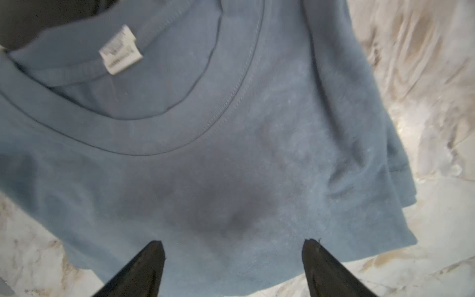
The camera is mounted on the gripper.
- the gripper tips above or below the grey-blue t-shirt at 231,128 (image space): Below.
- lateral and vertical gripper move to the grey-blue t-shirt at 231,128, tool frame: Left 0.2cm, up 4.9cm.
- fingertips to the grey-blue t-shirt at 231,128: 7.0cm.
